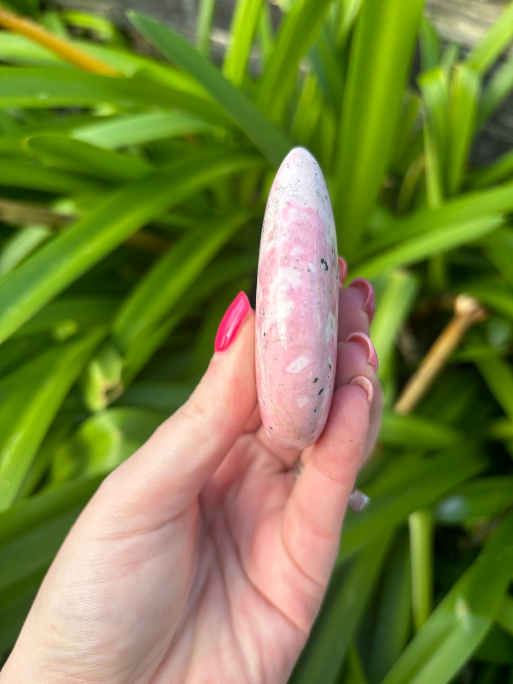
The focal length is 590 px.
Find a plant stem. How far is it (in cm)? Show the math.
Pixel: (440, 352)
Edges: (399, 412), (475, 299)
Size in the image = sqrt((475 - 399)^2 + (412 - 299)^2) = 136 px
True size ≈ 6.4 cm
Distance from the camera = focal length * true size / size in the image = 590 * 6.4 / 136 = 27.8 cm
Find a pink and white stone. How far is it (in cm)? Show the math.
Pixel: (296, 305)
Edges: (294, 447), (300, 149)
Size in the image = sqrt((300 - 294)^2 + (447 - 149)^2) = 298 px
True size ≈ 7.7 cm
Distance from the camera = focal length * true size / size in the image = 590 * 7.7 / 298 = 15.2 cm
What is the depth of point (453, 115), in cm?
27.7
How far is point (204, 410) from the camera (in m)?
0.184
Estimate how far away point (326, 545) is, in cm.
20.1
